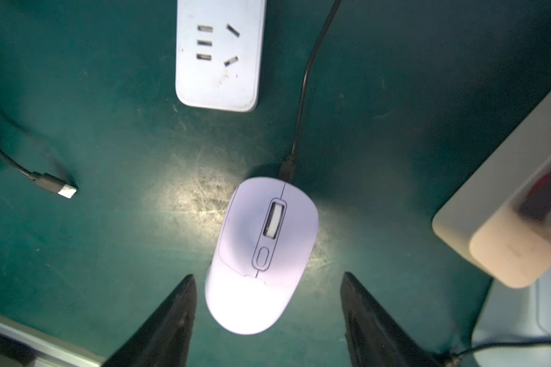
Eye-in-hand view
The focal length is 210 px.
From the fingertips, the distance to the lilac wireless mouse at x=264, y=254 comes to 2 cm.
